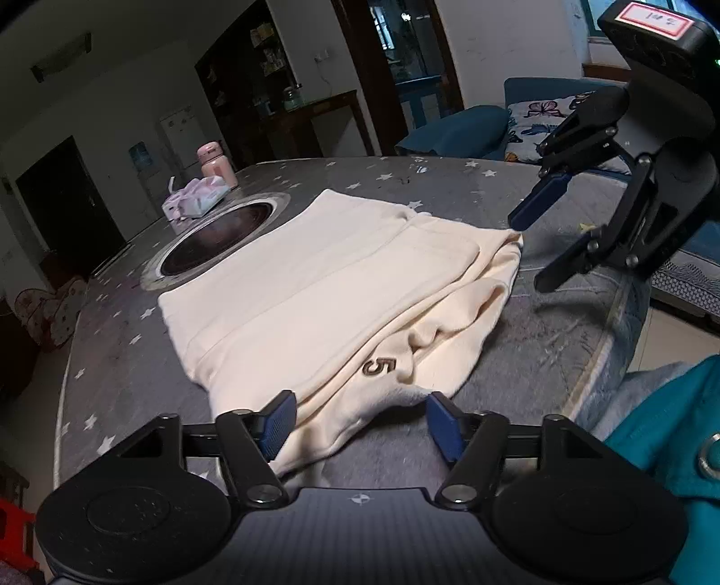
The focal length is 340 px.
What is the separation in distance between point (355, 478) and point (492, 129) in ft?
5.373

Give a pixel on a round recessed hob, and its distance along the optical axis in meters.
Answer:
[212,239], 0.538 meters

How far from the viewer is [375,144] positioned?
249.8 centimetres

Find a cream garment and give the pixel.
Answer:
(342,288)

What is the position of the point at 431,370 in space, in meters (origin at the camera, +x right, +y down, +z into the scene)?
(0.038, 0.030, 0.182)

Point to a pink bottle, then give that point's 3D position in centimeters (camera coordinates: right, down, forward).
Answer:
[214, 162], at (-39.0, -40.6, 75.4)

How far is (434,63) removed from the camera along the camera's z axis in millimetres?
2973

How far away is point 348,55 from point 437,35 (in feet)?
2.746

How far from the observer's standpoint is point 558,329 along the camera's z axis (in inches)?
7.22

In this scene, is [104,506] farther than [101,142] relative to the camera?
No

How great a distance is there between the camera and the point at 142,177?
357.9 centimetres

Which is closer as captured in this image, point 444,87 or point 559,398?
point 559,398

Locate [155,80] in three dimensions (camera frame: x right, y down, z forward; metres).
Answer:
(-2.880, -3.288, 3.103)

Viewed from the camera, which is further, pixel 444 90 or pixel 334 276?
pixel 444 90

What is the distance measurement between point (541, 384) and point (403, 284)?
0.393 ft

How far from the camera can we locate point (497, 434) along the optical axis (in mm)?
87

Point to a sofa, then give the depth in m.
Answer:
(455, 131), 1.204 m

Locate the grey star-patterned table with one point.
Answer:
[122,360]

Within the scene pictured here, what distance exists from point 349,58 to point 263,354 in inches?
106.14

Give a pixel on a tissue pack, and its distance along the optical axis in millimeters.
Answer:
[196,198], 666 millimeters

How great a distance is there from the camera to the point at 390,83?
7.227 ft

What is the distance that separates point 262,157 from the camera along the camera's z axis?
3.686 meters

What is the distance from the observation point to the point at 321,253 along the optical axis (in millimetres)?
334
